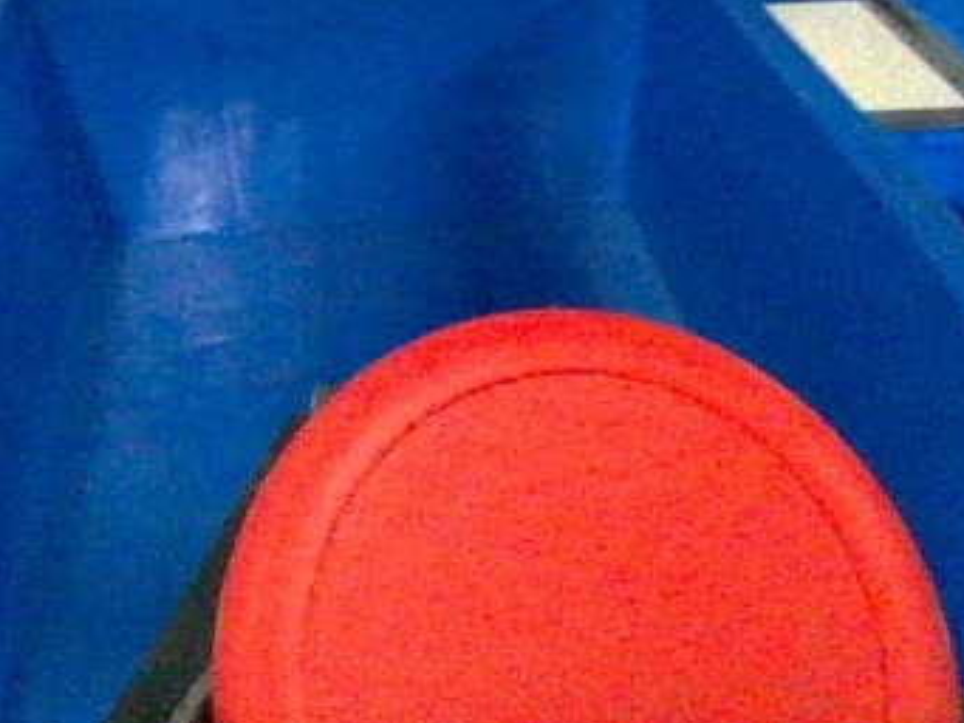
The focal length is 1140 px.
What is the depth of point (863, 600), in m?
0.06
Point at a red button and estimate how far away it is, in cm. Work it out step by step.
Pixel: (586, 588)
Opposite edges: (224, 581), (931, 581)
Apparent size = 931 − 224 = 707 px
Physical size ≈ 4.0 cm
Depth = focal length × physical size ÷ apparent size = 1140 × 4.0 ÷ 707 = 6.4 cm
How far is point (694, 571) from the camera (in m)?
0.06
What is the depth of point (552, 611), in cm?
6.0
